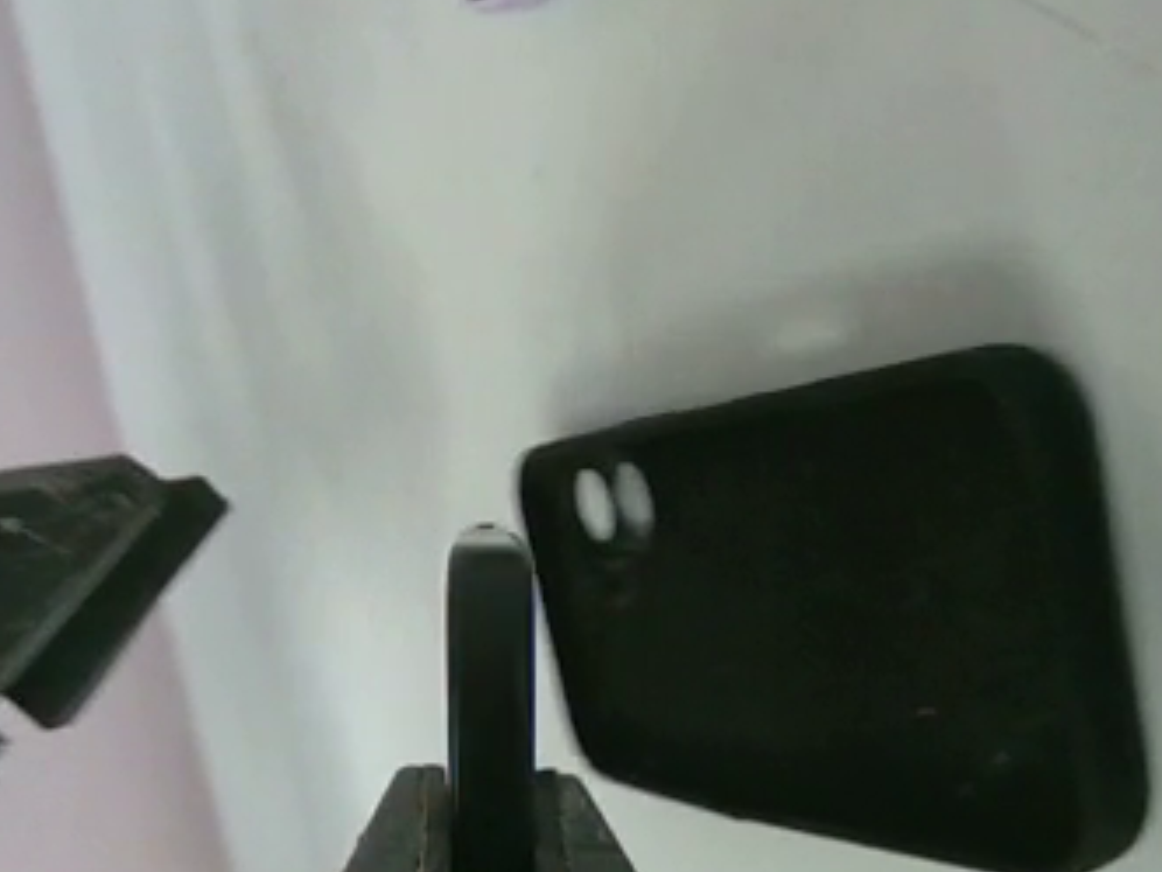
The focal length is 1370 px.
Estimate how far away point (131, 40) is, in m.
0.560
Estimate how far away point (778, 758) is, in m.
0.254
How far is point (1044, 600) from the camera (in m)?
0.185
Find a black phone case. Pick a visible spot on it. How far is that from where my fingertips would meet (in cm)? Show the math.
Where the fingertips would meet: pixel (483, 784), depth: about 14.9 cm
Black phone case: pixel (848, 628), depth: about 22.6 cm
Forward = object depth - fingertip depth = 22.6 - 14.9 = 7.7 cm
Right of the fingertips: about 6.0 cm
Down from the fingertips: about -1.7 cm
Straight-line distance = sqrt(forward^2 + right^2 + down^2) = sqrt(7.7^2 + 6.0^2 + (-1.7)^2) = 9.9 cm
